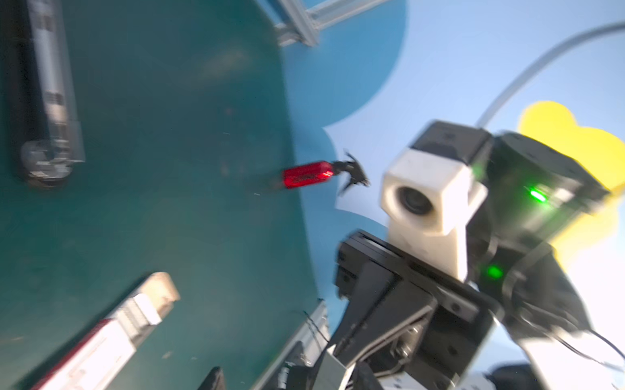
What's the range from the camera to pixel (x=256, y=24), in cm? 58.8
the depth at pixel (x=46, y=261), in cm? 19.0
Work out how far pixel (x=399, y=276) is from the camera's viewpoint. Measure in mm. 176
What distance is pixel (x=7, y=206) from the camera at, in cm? 17.4
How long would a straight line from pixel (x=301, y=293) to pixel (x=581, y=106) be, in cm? 65.4
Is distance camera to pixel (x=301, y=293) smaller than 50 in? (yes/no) Yes
